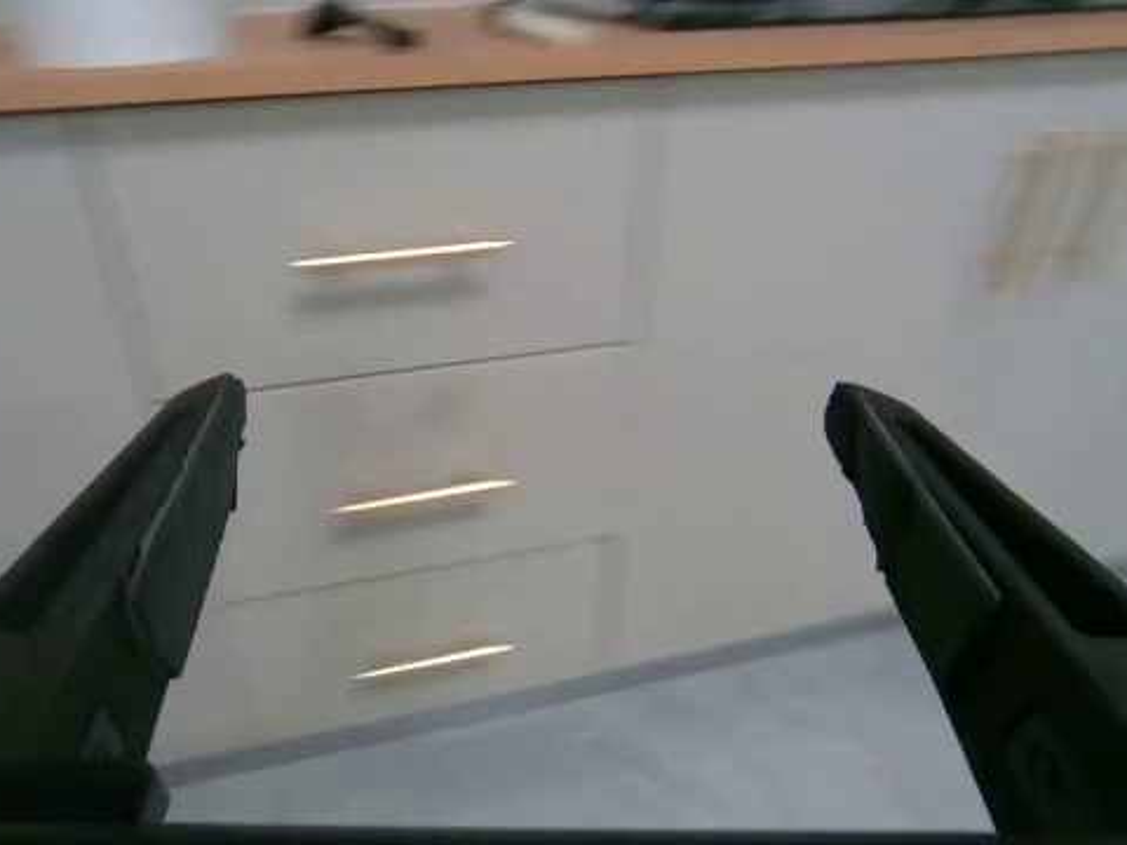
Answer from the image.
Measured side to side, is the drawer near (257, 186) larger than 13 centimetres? Yes
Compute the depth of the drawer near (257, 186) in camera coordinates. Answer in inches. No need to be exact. Approx. 23 inches
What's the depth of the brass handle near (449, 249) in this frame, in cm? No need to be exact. Approx. 63 centimetres
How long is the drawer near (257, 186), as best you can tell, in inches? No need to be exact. Approx. 16 inches
